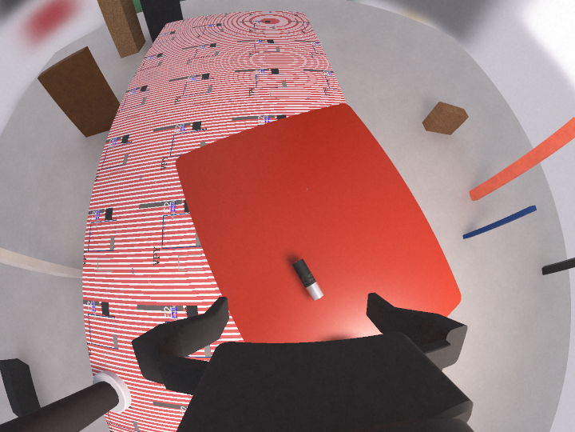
### Depth comparison between the surface at column 139, row 149 and the battery at column 307, row 280: which is farther? Answer in a sentence.
Of the surface at column 139, row 149 and the battery at column 307, row 280, the one with the larger depth is the surface at column 139, row 149.

### 2.8 m: is the surface at column 491, row 314 farther than that from the camera? True or false?
False

### Determine the distance from the surface at column 406, row 176 to the surface at column 130, row 27. [metres] Answer in a sentence.
The direct distance between the surface at column 406, row 176 and the surface at column 130, row 27 works out to 3.085 m.

